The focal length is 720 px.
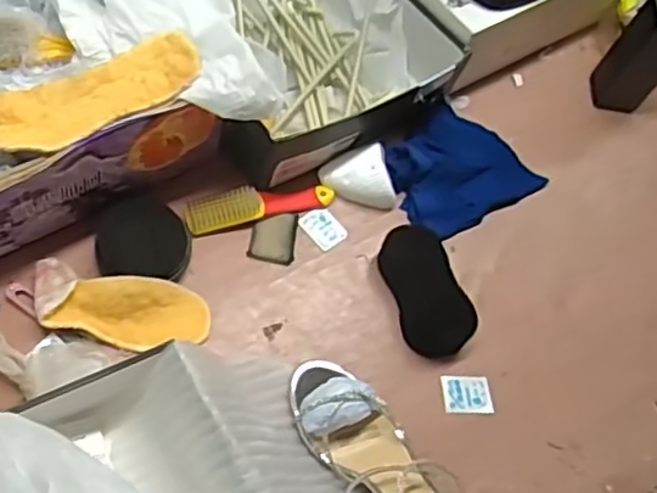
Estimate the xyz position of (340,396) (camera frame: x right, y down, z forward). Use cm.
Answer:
(0.7, 13.1, 63.5)

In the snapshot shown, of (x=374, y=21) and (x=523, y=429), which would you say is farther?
(x=374, y=21)

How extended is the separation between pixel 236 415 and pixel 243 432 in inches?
0.81

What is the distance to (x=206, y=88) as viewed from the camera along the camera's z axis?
627 mm

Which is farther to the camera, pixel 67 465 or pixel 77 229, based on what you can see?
pixel 77 229

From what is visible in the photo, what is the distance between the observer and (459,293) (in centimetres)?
72.6

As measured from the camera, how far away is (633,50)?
84.8cm

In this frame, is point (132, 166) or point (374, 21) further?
point (374, 21)

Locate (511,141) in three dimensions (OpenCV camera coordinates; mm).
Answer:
(199, -118, 865)

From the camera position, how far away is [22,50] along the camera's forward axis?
0.614 meters

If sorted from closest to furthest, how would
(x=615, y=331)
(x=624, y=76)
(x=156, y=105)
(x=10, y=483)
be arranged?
(x=10, y=483) < (x=156, y=105) < (x=615, y=331) < (x=624, y=76)

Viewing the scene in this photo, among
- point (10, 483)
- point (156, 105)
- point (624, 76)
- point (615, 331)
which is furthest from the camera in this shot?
point (624, 76)

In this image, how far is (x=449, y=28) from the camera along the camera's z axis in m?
0.803

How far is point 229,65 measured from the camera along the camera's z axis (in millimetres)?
635

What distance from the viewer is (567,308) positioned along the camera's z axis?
30.89 inches

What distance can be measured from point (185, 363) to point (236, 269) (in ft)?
0.556

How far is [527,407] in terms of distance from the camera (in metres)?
0.723

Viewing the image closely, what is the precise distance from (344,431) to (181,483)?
157 millimetres

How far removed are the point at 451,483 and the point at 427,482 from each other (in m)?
0.019

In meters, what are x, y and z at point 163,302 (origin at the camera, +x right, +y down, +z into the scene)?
(-0.158, 0.054, 0.666)

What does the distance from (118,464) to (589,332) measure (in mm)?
481

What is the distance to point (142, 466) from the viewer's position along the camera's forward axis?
60.0 cm

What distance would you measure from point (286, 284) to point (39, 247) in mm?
252
